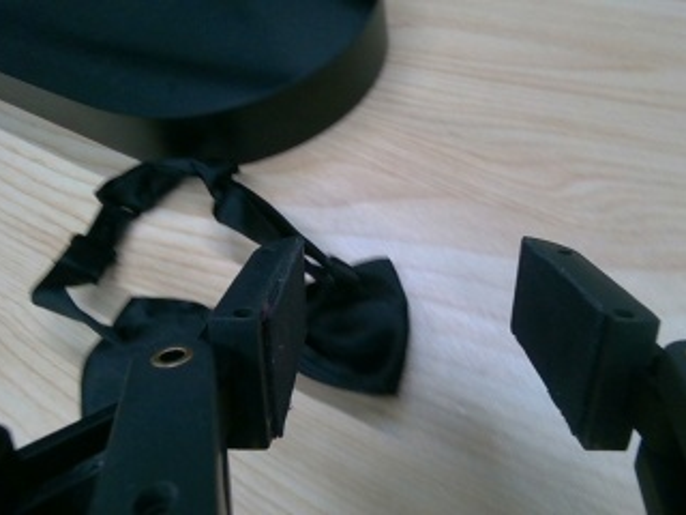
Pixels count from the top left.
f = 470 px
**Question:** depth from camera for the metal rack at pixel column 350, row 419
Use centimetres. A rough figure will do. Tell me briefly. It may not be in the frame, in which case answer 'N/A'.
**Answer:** N/A

**Question:** Is there a pale wood-grain table in this image?
**Answer:** yes

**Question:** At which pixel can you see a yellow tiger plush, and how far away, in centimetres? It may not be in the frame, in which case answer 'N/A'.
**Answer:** N/A

**Question:** Based on this photo, what's the distance between the surface at column 434, row 155 and the black oval tray at pixel column 241, row 119? Use centimetres. A rough figure will do. Use a full sentence. It may not be in the frame, in which case answer 'N/A'.
**Answer:** The actual distance between the surface at column 434, row 155 and the black oval tray at pixel column 241, row 119 is close to 8 centimeters.

